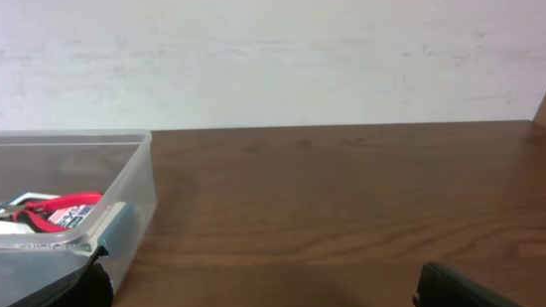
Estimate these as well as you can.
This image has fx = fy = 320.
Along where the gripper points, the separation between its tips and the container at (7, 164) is 30 cm.
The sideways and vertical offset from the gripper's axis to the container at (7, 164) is 32 cm to the left and 9 cm down.
